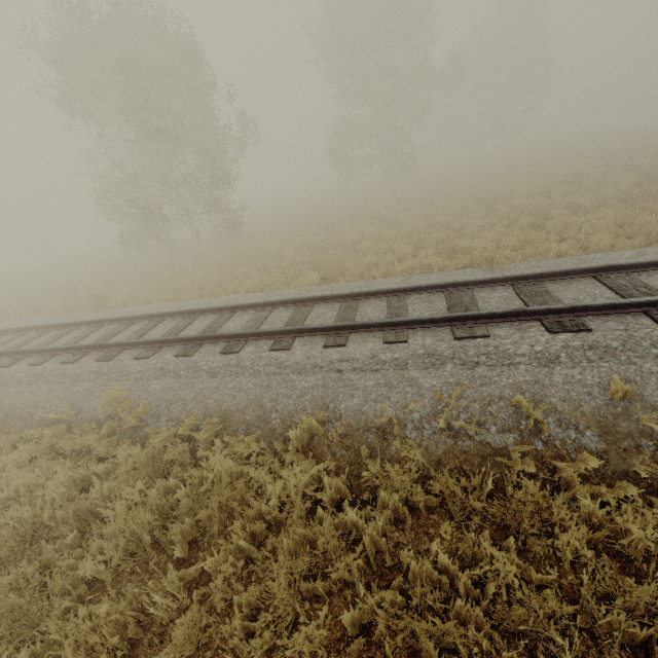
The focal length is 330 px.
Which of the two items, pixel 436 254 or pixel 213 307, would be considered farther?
pixel 436 254

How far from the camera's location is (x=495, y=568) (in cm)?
295

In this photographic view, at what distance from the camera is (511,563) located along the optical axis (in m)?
3.01

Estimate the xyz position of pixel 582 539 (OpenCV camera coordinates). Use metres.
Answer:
(2.34, 1.94, 3.04)

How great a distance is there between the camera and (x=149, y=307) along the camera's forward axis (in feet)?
35.8

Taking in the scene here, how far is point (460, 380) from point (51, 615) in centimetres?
532

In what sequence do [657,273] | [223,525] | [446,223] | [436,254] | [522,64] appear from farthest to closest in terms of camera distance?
[522,64], [446,223], [436,254], [657,273], [223,525]

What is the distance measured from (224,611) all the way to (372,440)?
235 centimetres

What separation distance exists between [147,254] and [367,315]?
19.7 m

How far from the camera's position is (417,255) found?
11.1m

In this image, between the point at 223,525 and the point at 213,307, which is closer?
the point at 223,525

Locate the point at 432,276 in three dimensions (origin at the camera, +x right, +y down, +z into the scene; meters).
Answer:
(2.67, -1.37, 8.49)

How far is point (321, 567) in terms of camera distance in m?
3.28

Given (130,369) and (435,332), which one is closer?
(435,332)

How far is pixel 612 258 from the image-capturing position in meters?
7.31

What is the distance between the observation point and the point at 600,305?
5.10 m

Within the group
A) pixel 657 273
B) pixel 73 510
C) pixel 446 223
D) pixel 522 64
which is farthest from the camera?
pixel 522 64

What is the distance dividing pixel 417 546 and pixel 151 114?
2014 centimetres

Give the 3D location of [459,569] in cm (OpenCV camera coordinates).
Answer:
(126, 232, 319)

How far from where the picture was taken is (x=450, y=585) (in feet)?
10.1

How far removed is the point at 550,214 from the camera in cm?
1195

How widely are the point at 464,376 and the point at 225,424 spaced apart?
3680mm
